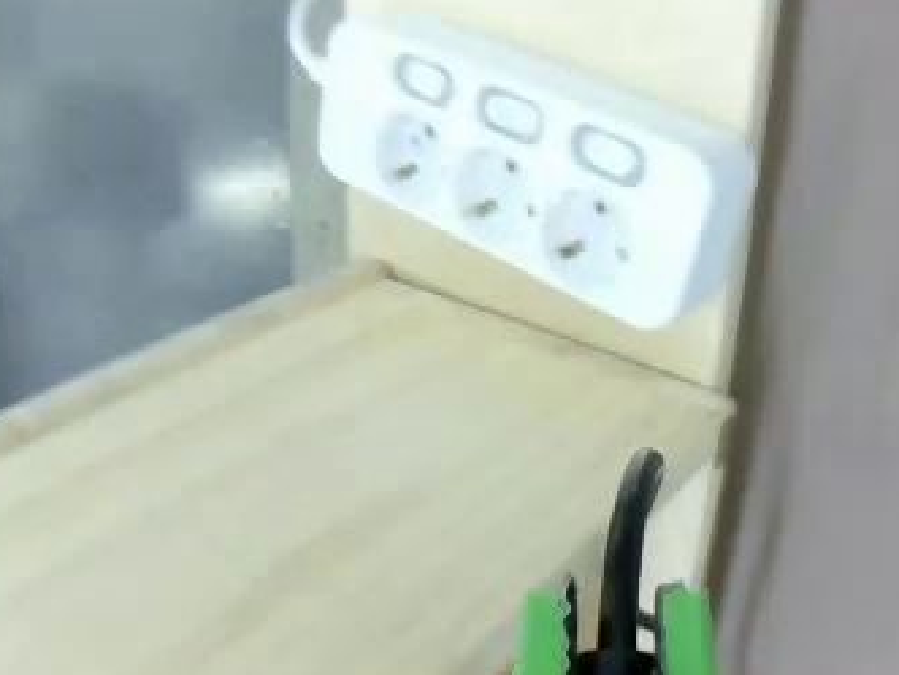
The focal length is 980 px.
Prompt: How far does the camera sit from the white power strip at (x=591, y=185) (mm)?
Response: Maybe 334 mm.

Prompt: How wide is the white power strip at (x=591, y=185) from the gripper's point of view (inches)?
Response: Best guess: 2.9 in.

